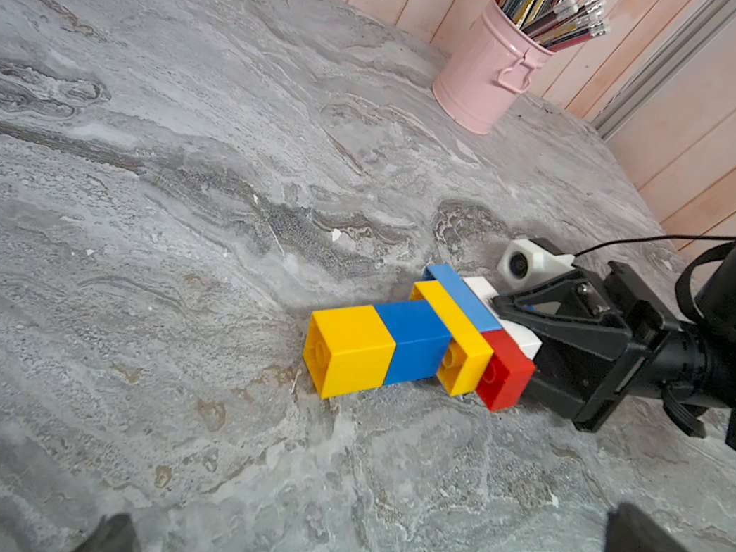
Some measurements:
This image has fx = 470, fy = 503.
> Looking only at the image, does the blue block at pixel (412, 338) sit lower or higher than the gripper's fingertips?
higher
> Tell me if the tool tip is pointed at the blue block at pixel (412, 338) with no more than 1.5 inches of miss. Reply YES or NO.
NO
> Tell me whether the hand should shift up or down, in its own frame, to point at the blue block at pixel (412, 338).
down
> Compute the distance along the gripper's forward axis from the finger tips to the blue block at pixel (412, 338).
around 144 millimeters
